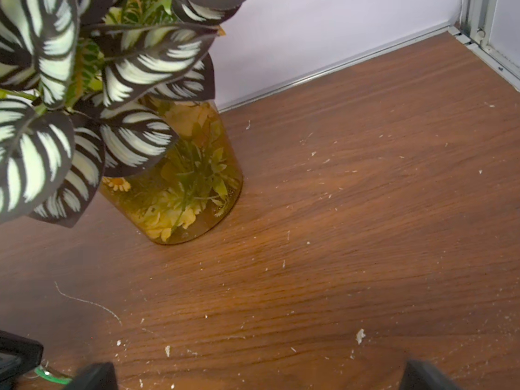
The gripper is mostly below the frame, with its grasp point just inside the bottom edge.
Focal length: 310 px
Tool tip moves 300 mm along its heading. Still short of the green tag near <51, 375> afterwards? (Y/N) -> N
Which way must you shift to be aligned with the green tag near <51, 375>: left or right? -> Left
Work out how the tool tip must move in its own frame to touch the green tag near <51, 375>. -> Left: 199 mm, down: 196 mm, forward: 144 mm
